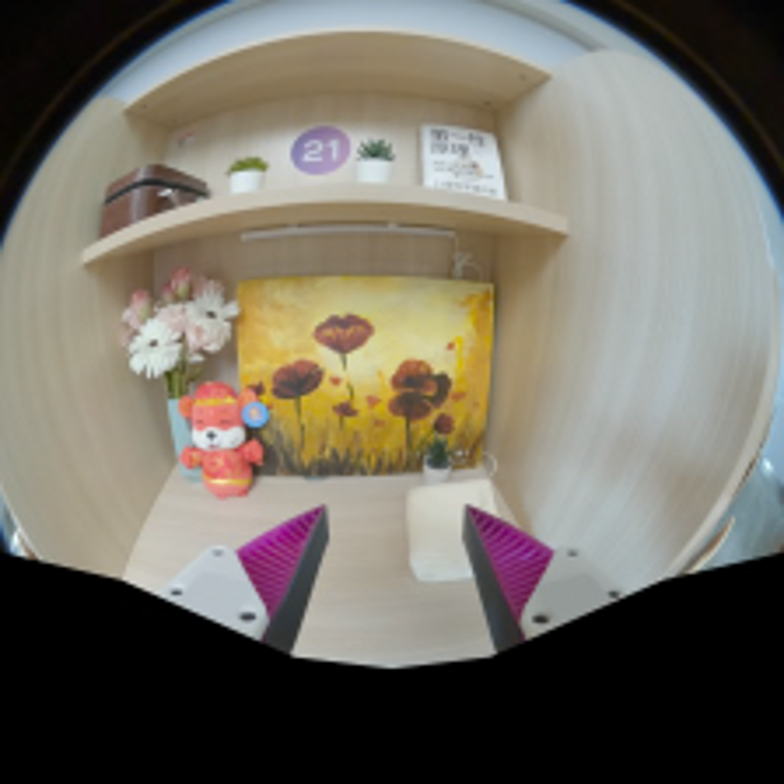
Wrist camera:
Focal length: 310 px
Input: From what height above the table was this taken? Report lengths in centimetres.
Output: 43.0
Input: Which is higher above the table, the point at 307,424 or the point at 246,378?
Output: point at 246,378
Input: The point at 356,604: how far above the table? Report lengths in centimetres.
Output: 0.0
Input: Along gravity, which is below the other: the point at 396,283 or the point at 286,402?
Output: point at 286,402
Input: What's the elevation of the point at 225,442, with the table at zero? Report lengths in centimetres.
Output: 13.1
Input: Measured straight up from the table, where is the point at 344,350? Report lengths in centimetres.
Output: 25.6
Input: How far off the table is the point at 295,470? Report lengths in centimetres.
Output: 2.2
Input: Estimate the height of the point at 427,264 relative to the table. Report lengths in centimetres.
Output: 41.0
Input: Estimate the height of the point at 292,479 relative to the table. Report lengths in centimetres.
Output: 0.0
